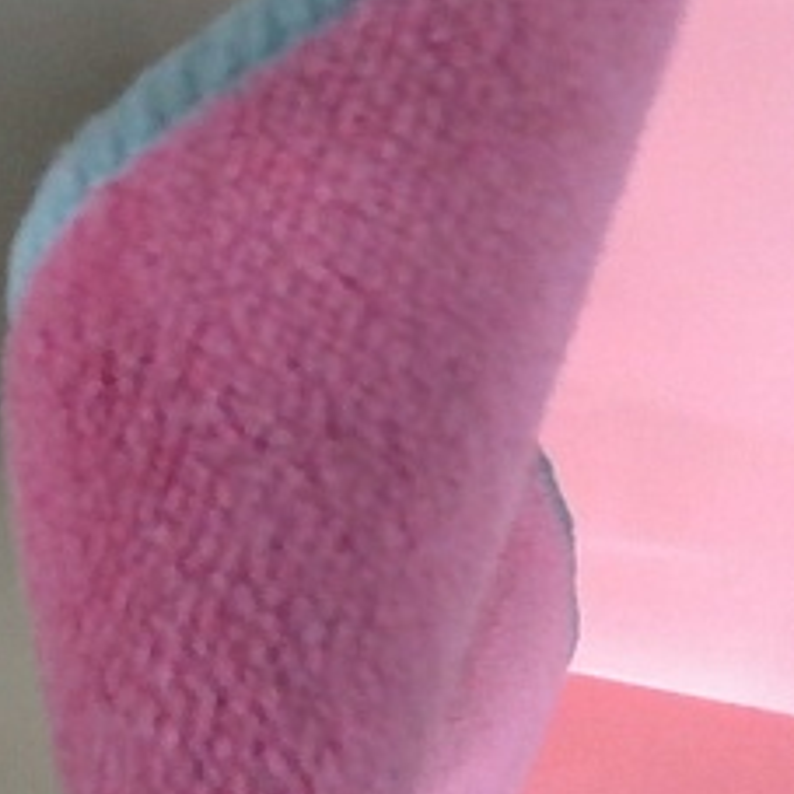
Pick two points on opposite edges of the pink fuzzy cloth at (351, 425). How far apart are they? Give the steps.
Actual size ~ 5.8 cm
Endpoints: (4, 359), (544, 462)
Size in pixels = sqrt((544 - 4)**2 + (462 - 359)**2) = 550 px
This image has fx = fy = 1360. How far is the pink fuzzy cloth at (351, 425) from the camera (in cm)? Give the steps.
Depth = focal length * actual size / size in pixels = 1360 * 5.8 / 550 = 14.3 cm
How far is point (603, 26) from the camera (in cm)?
14.2
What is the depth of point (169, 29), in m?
0.386
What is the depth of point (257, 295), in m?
0.132
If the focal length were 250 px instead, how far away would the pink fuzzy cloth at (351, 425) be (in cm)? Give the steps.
Depth = focal length * actual size / size in pixels = 250 * 5.8 / 550 = 2.6 cm
